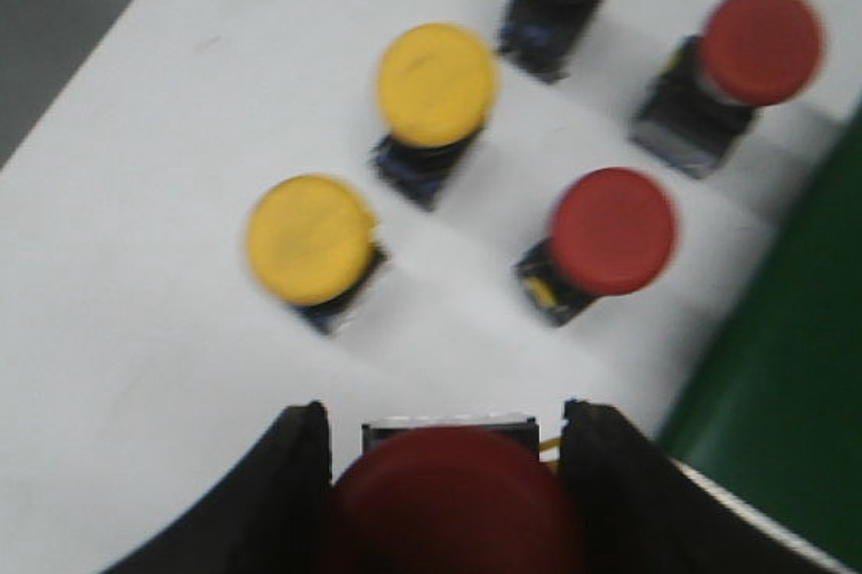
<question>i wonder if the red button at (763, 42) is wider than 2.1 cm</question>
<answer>Yep</answer>
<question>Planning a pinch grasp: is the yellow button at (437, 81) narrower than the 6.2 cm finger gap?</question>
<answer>Yep</answer>
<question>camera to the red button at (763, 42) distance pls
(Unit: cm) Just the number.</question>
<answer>23.6</answer>
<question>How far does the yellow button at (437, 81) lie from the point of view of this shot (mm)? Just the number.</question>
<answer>234</answer>
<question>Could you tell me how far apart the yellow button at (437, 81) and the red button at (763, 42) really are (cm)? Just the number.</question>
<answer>10.0</answer>
